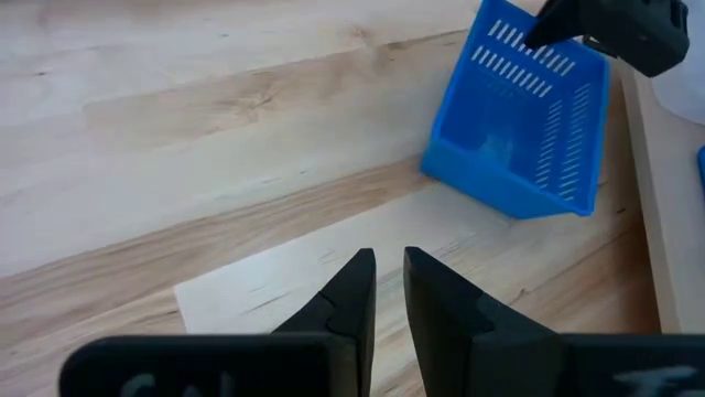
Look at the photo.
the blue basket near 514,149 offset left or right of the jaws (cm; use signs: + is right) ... 12
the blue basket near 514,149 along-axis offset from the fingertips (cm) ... 20
